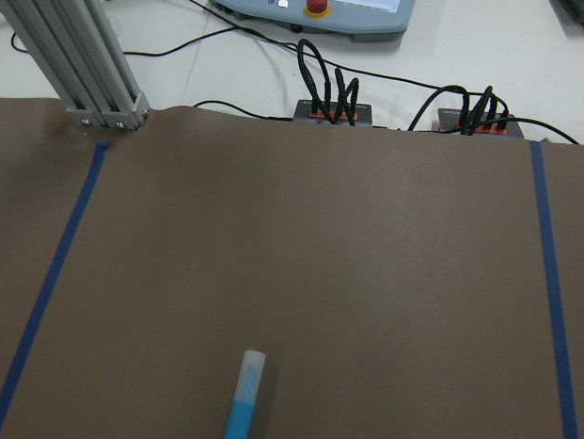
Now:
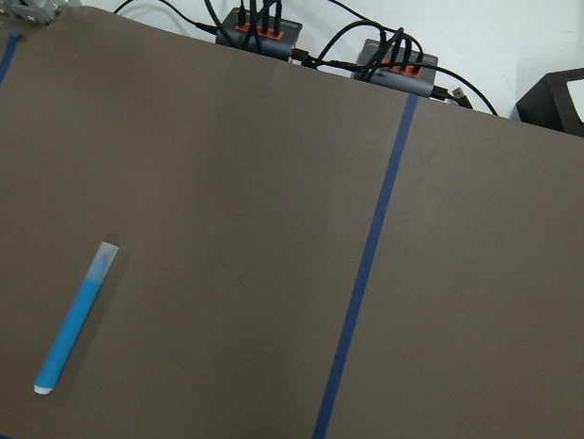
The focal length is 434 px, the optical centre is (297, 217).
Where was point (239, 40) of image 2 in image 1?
[319, 123]
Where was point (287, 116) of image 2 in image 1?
[412, 180]
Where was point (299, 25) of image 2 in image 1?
[368, 106]
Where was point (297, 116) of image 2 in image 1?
[423, 178]
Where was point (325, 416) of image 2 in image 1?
out of view
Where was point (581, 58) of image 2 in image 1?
out of view
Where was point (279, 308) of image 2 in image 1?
[479, 398]
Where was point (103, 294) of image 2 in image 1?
[258, 419]
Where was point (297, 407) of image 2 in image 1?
out of view
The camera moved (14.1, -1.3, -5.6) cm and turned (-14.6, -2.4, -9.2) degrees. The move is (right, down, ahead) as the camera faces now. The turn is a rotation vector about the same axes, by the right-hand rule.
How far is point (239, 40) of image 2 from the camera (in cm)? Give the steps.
Match in image 1: (319, 123)
Lens distortion: small
Corrected for the turn = (319, 123) rotated by (14.6, 2.4, 9.2) degrees = (366, 4)
Parallax in x = 366 - 239 = 127 px
Pixels from centre = 366 - 297 = 69 px
Depth = (focal length * move right - pixels from centre * move ahead) / parallax = (434 * 14.1 - 69 * (-5.6)) / 127 = (6119.4 - (-386.4)) / 127 = 6505.8 / 127 = 51.2 cm
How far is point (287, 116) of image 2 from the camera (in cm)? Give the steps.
Match in image 1: (412, 180)
Lens distortion: small
Corrected for the turn = (412, 180) rotated by (14.6, 2.4, 9.2) degrees = (452, 85)
Parallax in x = 452 - 287 = 165 px
Pixels from centre = 452 - 297 = 155 px
Depth = (focal length * move right - pixels from centre * move ahead) / parallax = (434 * 14.1 - 155 * (-5.6)) / 165 = (6119.4 - (-868)) / 165 = 6987.4 / 165 = 42.3 cm
